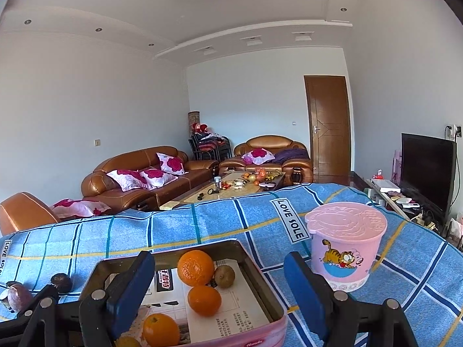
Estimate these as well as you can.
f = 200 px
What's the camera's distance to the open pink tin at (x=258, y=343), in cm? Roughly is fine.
It's about 13 cm away.
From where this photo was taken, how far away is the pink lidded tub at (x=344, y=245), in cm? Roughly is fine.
About 17 cm.
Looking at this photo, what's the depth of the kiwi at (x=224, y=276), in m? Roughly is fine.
Somewhere near 0.23 m.
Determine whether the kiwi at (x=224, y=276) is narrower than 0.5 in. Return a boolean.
False
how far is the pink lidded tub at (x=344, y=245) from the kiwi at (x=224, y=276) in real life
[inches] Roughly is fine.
My estimate is 6 in.
